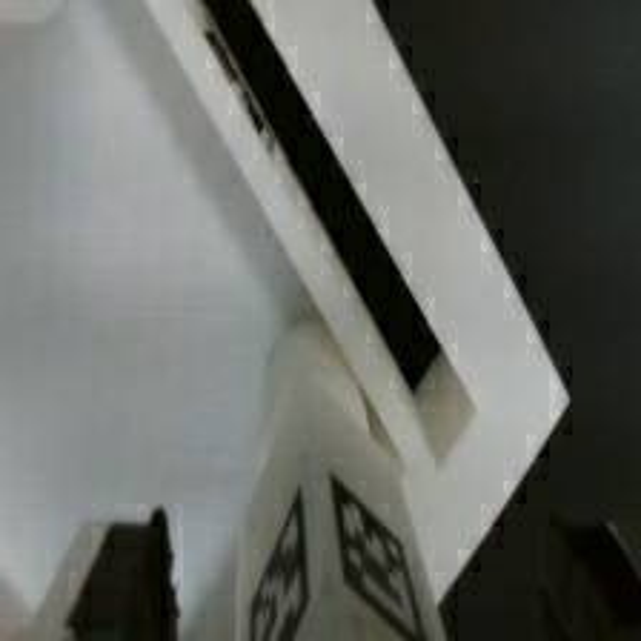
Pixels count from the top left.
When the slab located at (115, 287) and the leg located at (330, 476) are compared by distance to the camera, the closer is the leg.
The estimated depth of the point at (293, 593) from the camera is eighty-two millimetres.
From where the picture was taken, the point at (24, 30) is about one hundred twenty-seven millimetres away.
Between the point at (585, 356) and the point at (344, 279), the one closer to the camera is the point at (344, 279).
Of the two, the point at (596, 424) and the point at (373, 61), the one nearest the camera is the point at (373, 61).
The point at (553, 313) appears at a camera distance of one hundred fifty-six millimetres.
